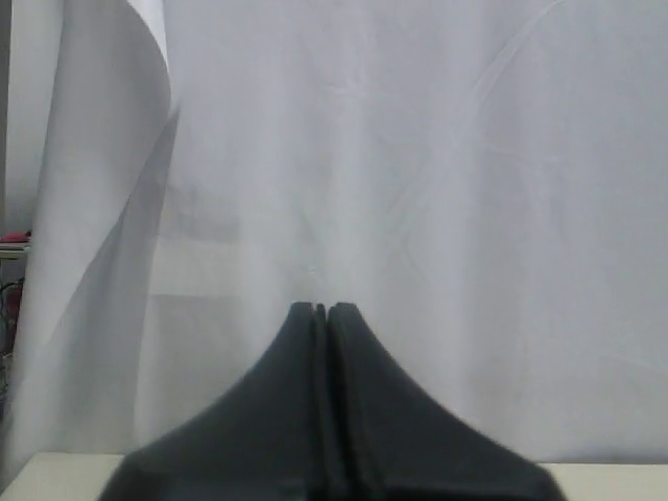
**Question:** I need to know if point [101, 141] is closer than 100 cm to the camera.
**Answer:** Yes.

**Question:** How far is point [427, 197] from point [101, 141]? No need to be exact.
**Answer:** They're about 43 cm apart.

**Question:** How far away does point [427, 197] sit from the point where this was shot? No need to be exact.
**Answer:** The depth is 72 cm.

**Question:** Which is further off, point [598, 310] or point [346, 432]?
**Answer:** Probably point [598, 310].

**Question:** How far is point [383, 51] from me, looking through this camera? No need to be exact.
**Answer:** Depth: 69 cm.

